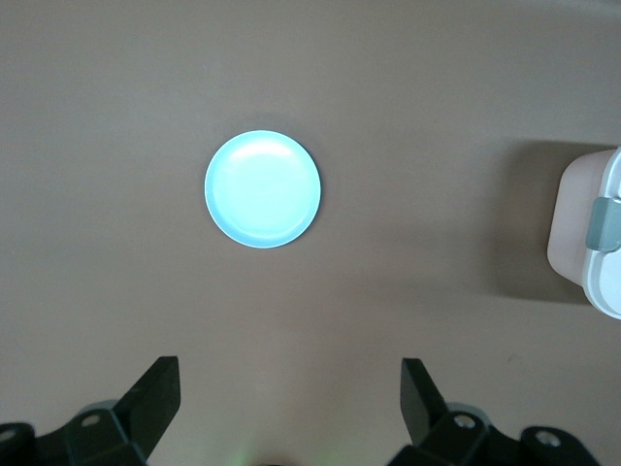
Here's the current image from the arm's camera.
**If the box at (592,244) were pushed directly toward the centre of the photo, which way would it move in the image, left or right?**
left

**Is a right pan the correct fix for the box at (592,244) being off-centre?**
yes

